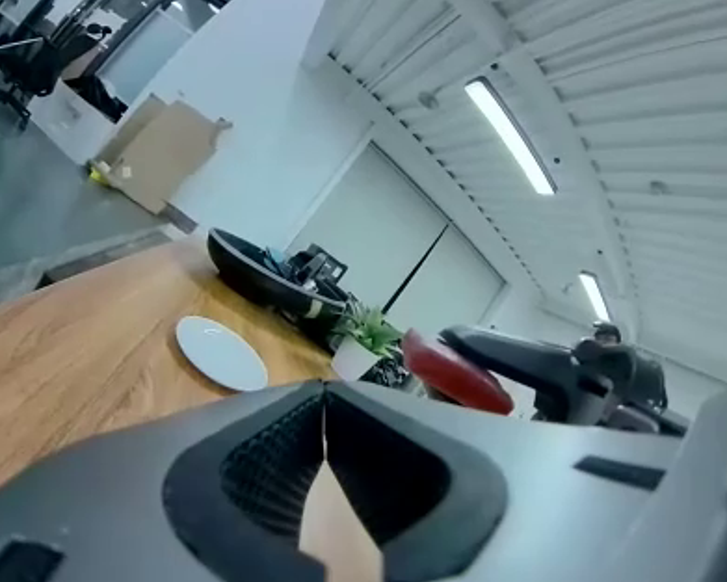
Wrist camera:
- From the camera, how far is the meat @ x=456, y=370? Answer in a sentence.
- From the lens, the meat @ x=456, y=370 is about 0.15 metres away.
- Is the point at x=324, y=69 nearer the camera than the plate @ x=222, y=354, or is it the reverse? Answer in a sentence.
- Of the point at x=324, y=69 and the plate @ x=222, y=354, the shallower in depth is the plate @ x=222, y=354.
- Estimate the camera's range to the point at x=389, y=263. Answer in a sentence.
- Looking through the camera, the point at x=389, y=263 is about 3.96 metres away.
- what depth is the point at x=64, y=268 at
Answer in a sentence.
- The photo places the point at x=64, y=268 at a depth of 0.85 metres.
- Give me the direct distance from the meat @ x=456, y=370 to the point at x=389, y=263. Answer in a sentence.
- The distance of the meat @ x=456, y=370 from the point at x=389, y=263 is about 3.85 metres.
